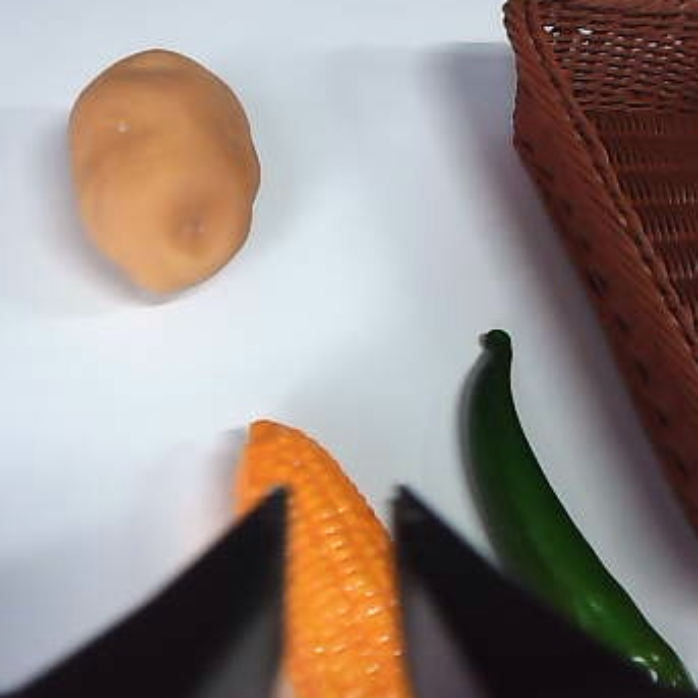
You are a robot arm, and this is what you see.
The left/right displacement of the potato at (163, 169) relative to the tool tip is 0.057 m left.
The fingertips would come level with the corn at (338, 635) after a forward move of 0.088 m.
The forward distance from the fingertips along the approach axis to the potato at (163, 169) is 0.183 m.
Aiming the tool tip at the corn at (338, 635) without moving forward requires 0.001 m left and 0.091 m down.
